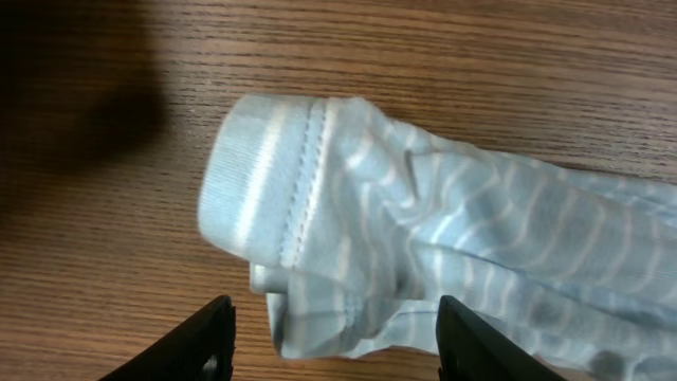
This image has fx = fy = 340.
**Tell me the along-axis distance from the gripper's tips to the garment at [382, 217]. Use mm. Digits only.**
17

**The garment is the target. How far do I shift sideways and vertically to align? Use mm. Digits only. Positive means right and down.**
(+14, -21)

